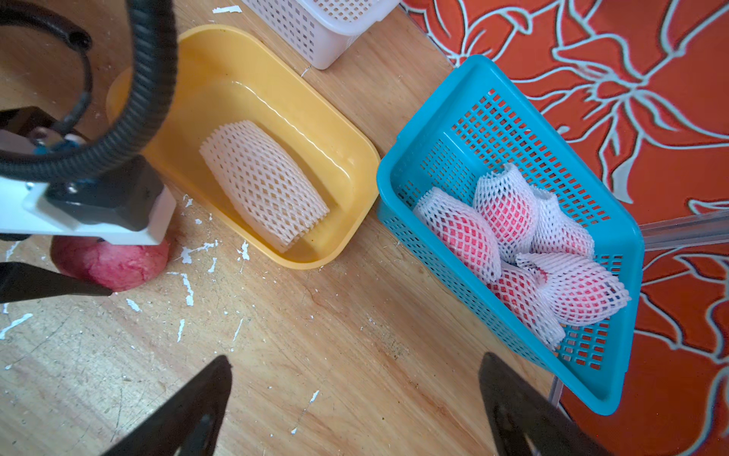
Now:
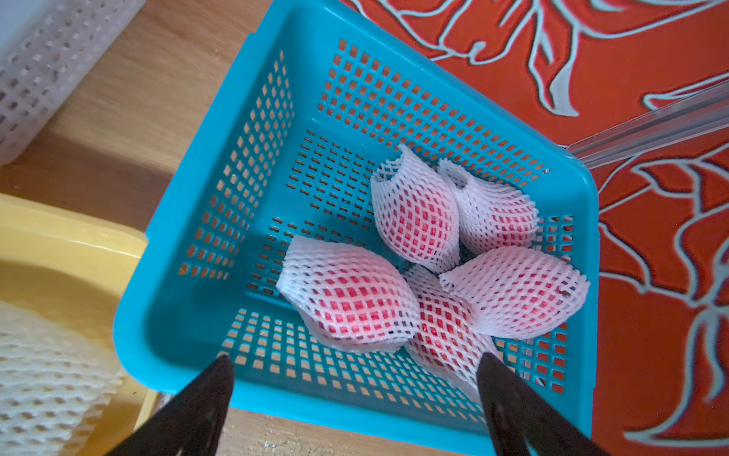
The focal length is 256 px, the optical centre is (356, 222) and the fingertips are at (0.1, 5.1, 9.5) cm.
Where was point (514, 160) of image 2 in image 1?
[582, 202]
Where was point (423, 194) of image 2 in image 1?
[516, 194]
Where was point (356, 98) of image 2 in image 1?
[482, 127]
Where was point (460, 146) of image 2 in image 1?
[543, 181]
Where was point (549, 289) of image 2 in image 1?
[600, 280]
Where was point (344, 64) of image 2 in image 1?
[485, 104]
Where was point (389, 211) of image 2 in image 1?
[487, 199]
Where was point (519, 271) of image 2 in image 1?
[579, 263]
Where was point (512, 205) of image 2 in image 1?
[576, 230]
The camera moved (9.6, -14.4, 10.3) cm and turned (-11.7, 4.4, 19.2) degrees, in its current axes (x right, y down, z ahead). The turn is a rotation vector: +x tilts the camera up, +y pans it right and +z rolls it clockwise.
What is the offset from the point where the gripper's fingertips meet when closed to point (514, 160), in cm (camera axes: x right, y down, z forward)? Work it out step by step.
Same point in image 1: (582, 202)
Lens distortion: small
Corrected for the turn = (582, 202) rotated by (11.7, -4.4, -19.2) degrees = (535, 80)
Disparity in y = 80 - 160 = -80 px
Pixels from centre = 80 - 222 = -142 px
Depth = (focal length * move down - pixels from centre * move ahead) / disparity = (256 * (-14.4) - (-142) * 10.3) / (-80) = (-3686.4 - (-1462.6)) / (-80) = -2223.8 / (-80) = 27.8 cm
Right of the camera: about 17.2 cm
Down from the camera: about -6.3 cm
Offset = (right, down, depth) - fingertips = (17.2, -6.3, 27.8) - (0.1, 5.1, 9.5) = (17.1, -11.4, 18.3) cm
Would closing now pinch that exact spot? no
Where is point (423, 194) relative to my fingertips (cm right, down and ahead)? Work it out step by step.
Same point in image 1: (516, 194)
Lens distortion: small
Corrected for the turn = (516, 194) rotated by (11.7, -4.4, -19.2) degrees = (472, 92)
Disparity in y = 92 - 194 = -102 px
Pixels from centre = 92 - 222 = -130 px
Depth = (focal length * move down - pixels from centre * move ahead) / disparity = (256 * (-14.4) - (-130) * 10.3) / (-102) = (-3686.4 - (-1339)) / (-102) = -2347.4 / (-102) = 23.0 cm
Right of the camera: about 6.0 cm
Down from the camera: about -2.3 cm
Offset = (right, down, depth) - fingertips = (6.0, -2.3, 23.0) - (0.1, 5.1, 9.5) = (5.9, -7.4, 13.5) cm
Would closing now pinch that exact spot? no
